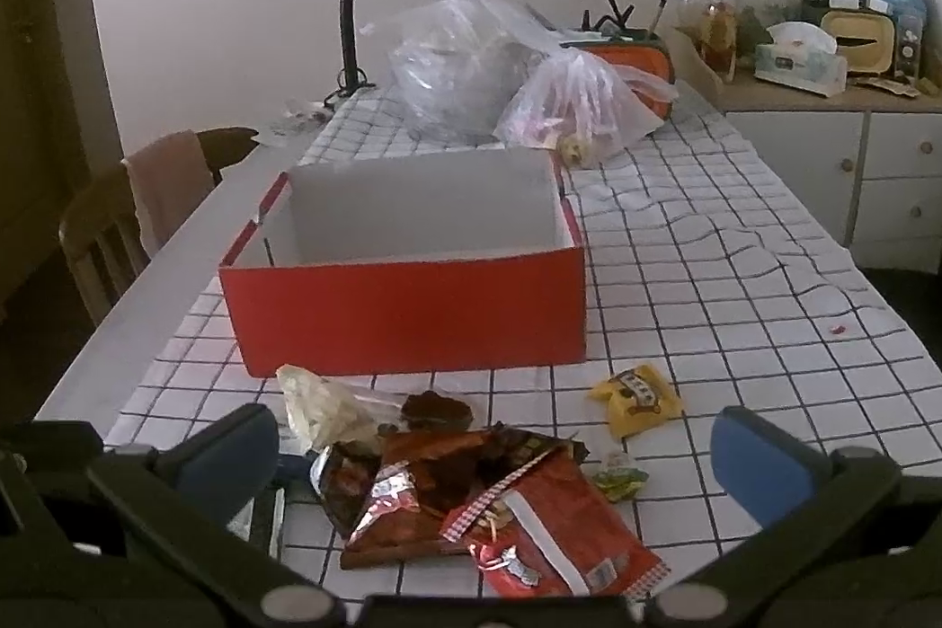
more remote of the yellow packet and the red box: the red box
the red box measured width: 269 mm
